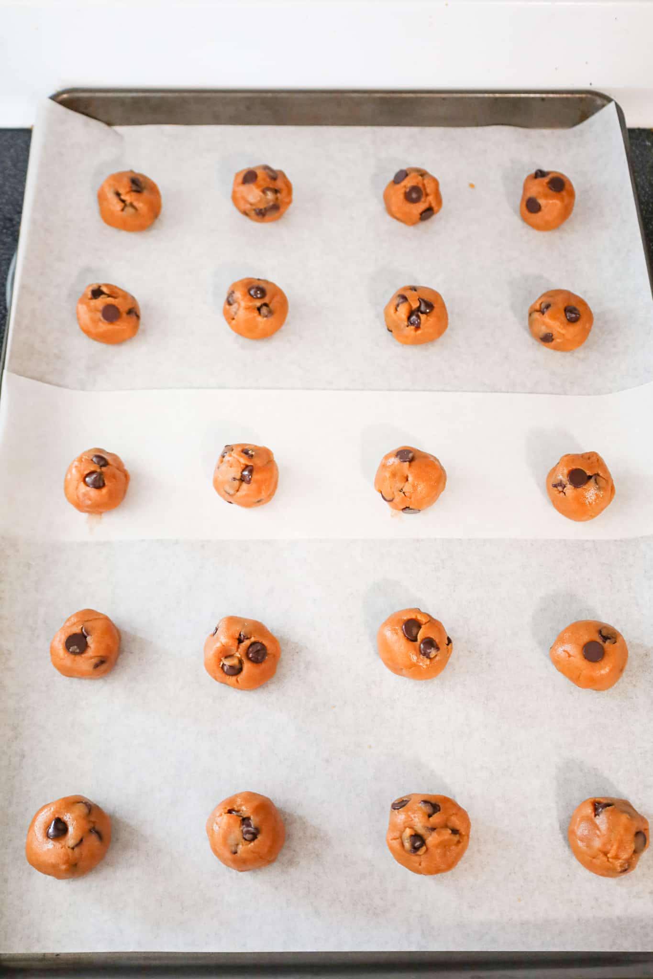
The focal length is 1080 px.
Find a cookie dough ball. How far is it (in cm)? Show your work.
Location: (68, 837)
Edges: (31, 865), (103, 810)
Apparent span = sqrt((103 - 31)^2 + (865 - 810)^2) = 91 px
Real span ≈ 3.8 cm
Depth = focal length * real span / apparent span = 1080 * 3.8 / 91 = 45.1 cm
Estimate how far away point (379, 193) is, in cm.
57.8
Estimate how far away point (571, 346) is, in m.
0.540
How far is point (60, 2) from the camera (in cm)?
55.2
